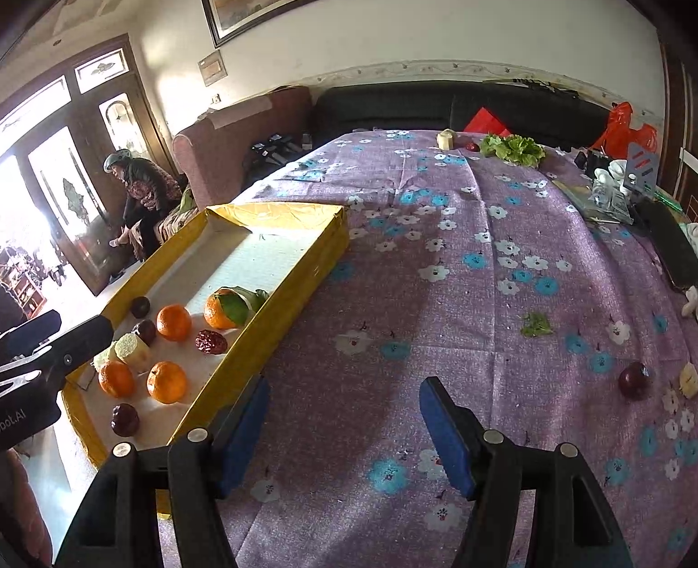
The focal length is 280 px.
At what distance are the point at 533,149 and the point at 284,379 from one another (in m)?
0.515

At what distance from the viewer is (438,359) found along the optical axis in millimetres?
179

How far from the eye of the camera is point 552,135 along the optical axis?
3.088ft

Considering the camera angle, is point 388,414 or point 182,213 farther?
point 182,213

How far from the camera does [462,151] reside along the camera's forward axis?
0.466 metres

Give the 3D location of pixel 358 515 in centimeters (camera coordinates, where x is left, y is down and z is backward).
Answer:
(-0.6, 12.4, -11.2)

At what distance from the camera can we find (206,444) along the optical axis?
0.205 feet

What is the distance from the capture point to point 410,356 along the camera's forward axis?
18.5cm

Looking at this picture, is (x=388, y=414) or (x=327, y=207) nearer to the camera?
(x=388, y=414)

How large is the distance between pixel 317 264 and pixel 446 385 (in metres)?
0.142

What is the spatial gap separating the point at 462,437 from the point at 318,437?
0.361 feet

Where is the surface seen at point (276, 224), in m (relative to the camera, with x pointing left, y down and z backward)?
(0.087, -0.073, -0.327)

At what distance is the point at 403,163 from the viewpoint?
450 mm

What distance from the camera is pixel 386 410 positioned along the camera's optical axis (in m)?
0.160

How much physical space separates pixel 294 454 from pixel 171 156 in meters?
3.492

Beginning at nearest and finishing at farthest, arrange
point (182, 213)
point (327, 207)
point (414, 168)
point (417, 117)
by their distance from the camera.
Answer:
1. point (327, 207)
2. point (414, 168)
3. point (417, 117)
4. point (182, 213)

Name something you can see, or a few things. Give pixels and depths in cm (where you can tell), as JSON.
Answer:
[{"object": "cream cup", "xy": [447, 140], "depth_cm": 47.1}, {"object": "green leaf scrap", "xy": [536, 324], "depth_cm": 18.0}, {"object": "small red fruit", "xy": [472, 146], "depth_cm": 46.1}, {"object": "pale yellow chunk", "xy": [689, 380]}, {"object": "loose plum", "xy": [635, 380]}]

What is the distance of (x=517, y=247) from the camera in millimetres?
247
